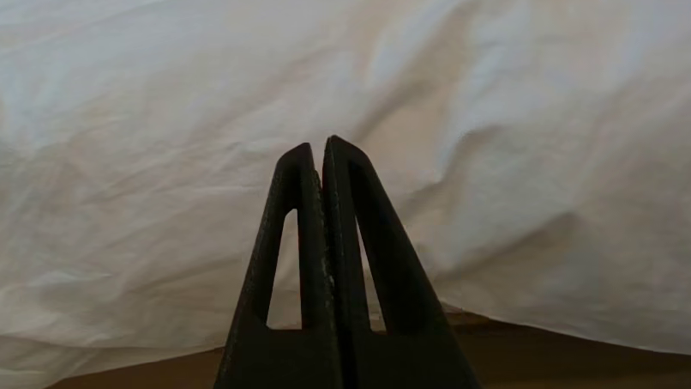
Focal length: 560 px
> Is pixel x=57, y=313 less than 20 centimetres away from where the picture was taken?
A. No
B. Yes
A
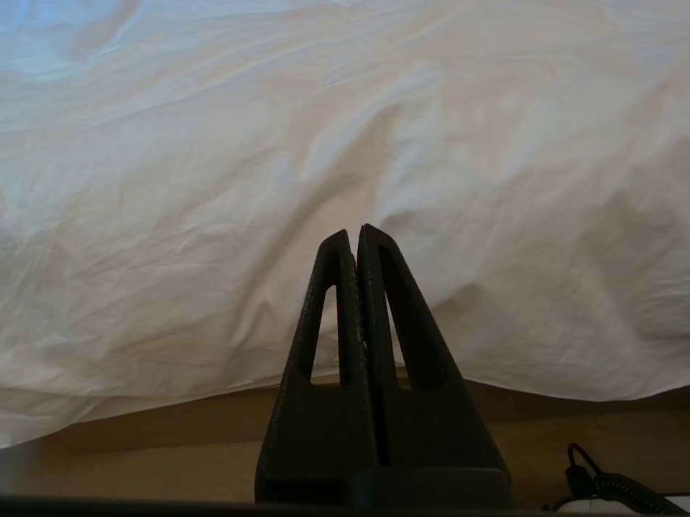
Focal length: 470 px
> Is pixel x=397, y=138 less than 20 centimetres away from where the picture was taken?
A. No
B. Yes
A
